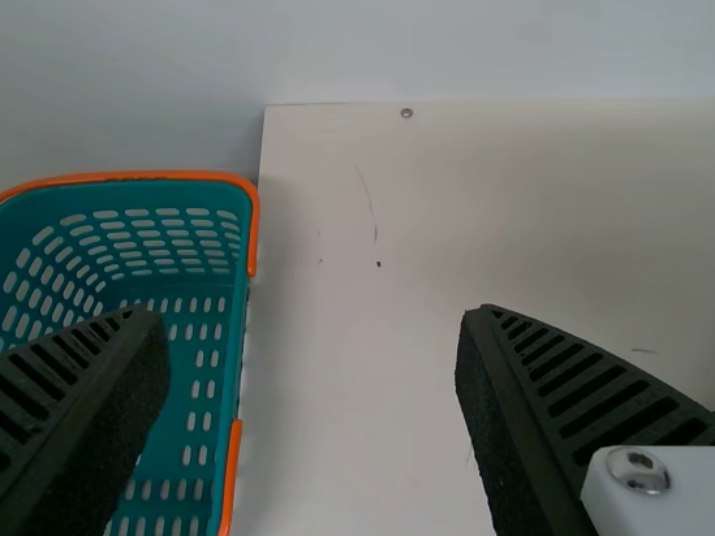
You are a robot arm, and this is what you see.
What is the Euclidean distance between the point at (709, 212) and the point at (620, 139)? Give it in cm.
12 centimetres
Say the depth of the basket at (203, 372). Give it in cm.
56 centimetres
What's the z-distance of the point at (709, 212) from the camera? Give it in cm.
53 centimetres
What's the camera depth reading for the point at (163, 111)? Give it in cm.
61 centimetres
In this image, is the point at (447, 56) over 80 centimetres away from the camera?
nope
